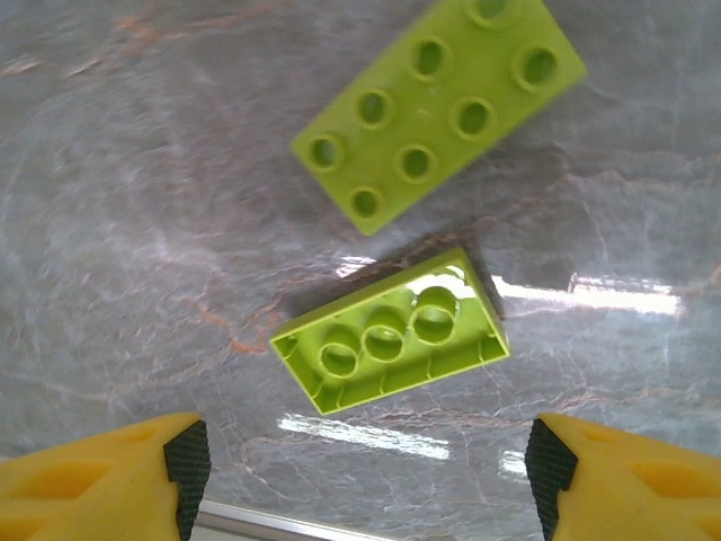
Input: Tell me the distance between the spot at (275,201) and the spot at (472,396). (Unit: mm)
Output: roughly 88 millimetres
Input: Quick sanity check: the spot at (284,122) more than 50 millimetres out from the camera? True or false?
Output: true
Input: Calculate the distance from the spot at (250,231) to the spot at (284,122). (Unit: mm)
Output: roughly 36 millimetres
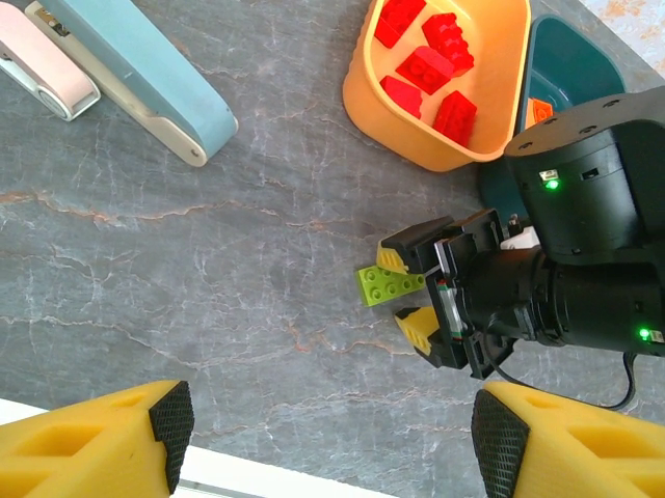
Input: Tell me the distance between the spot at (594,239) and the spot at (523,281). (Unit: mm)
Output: roughly 57 millimetres
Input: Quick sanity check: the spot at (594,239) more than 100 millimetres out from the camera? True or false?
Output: true
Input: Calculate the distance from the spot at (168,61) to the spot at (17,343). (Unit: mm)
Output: roughly 198 millimetres
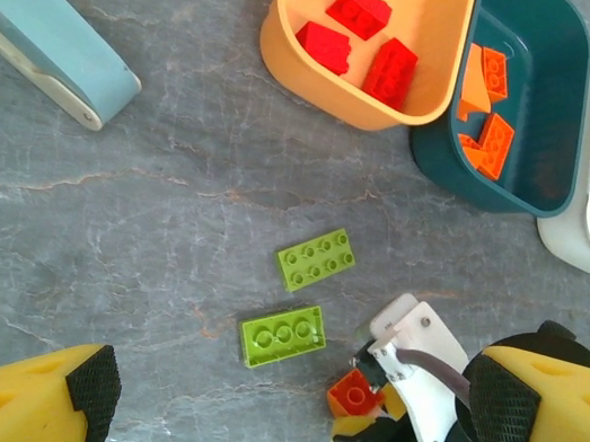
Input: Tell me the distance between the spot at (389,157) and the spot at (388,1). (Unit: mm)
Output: roughly 154 millimetres
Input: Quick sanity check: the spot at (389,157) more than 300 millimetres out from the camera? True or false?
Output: true
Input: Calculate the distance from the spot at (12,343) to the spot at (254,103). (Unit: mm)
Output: roughly 231 millimetres
